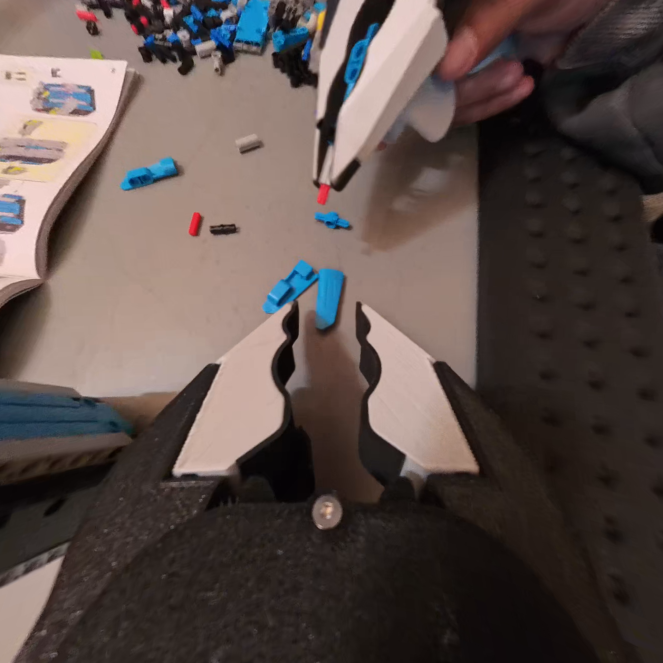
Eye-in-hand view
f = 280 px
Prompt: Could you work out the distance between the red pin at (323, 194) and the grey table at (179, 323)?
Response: 4.3 inches.

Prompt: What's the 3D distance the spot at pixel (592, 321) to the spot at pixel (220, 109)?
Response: 11.3 inches.

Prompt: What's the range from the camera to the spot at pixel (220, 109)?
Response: 8.5 inches.

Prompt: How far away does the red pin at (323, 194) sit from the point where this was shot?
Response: 5.1 inches.

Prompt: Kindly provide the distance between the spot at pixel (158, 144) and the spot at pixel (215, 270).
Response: 4.5 inches.

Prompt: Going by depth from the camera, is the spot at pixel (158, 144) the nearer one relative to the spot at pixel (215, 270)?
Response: No.

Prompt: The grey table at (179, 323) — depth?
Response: 6.4 inches.

